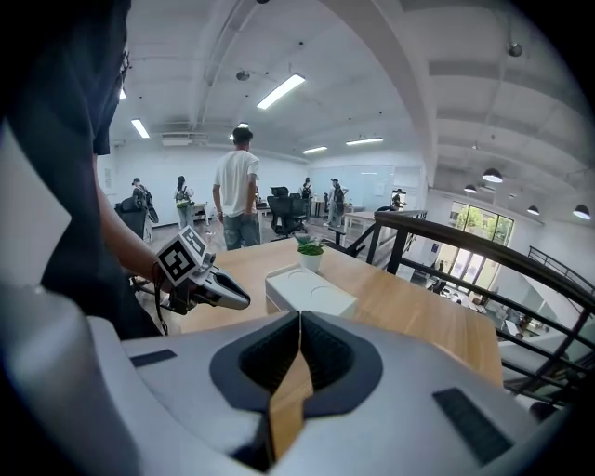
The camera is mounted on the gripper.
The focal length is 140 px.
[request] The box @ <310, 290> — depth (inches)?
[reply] About 15.1 in.
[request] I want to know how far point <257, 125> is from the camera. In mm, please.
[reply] About 4000 mm.
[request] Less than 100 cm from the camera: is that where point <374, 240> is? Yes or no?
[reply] Yes.
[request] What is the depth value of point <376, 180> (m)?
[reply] About 4.519 m.
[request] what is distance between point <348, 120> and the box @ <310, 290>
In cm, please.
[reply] About 548.8 cm.
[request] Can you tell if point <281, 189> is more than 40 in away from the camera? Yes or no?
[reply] Yes.
